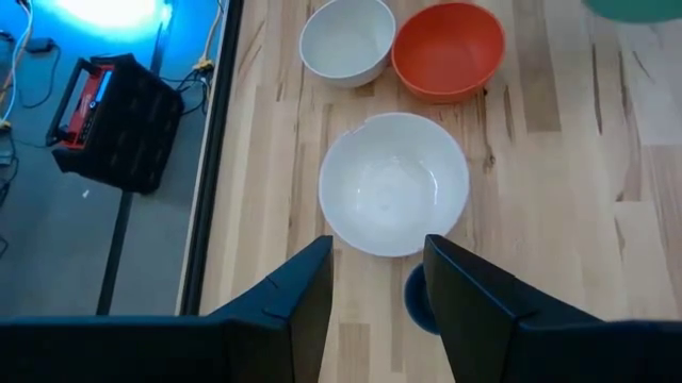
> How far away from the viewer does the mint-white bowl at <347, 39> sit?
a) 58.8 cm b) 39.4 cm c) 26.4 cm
a
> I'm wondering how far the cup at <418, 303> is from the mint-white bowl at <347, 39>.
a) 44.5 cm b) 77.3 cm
a
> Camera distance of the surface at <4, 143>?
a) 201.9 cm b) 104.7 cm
a
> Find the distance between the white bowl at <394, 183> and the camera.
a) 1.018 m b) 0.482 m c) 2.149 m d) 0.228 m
b
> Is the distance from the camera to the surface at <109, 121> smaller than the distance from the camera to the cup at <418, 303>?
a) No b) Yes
a
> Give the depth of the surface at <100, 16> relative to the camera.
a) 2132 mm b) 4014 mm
a
